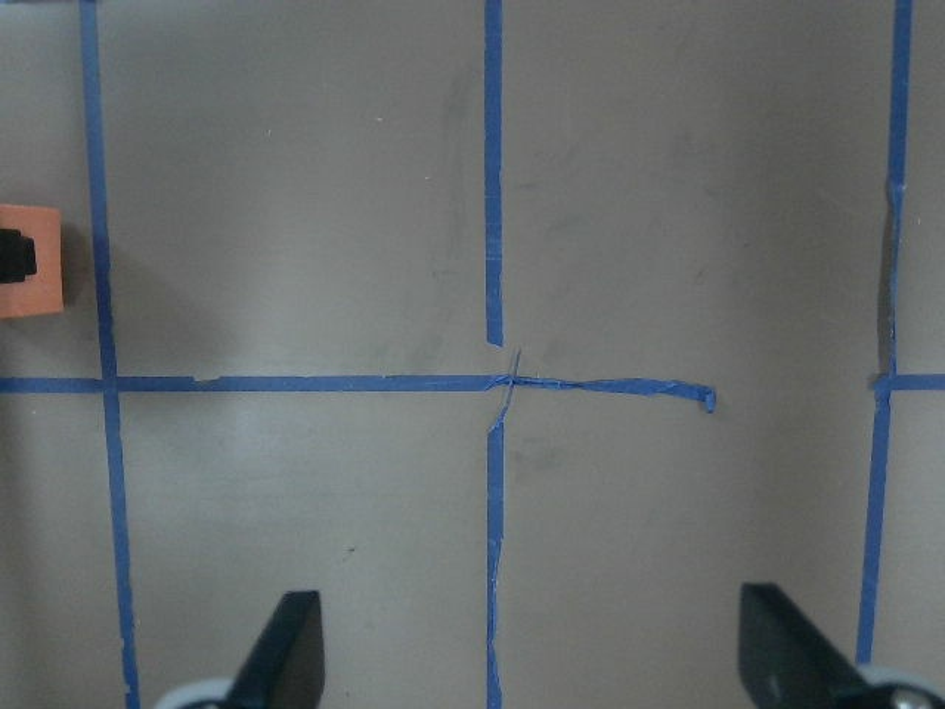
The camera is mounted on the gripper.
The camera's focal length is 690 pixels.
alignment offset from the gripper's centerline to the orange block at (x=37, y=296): Left 0.269 metres, up 0.068 metres
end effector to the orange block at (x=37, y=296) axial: 0.243 metres
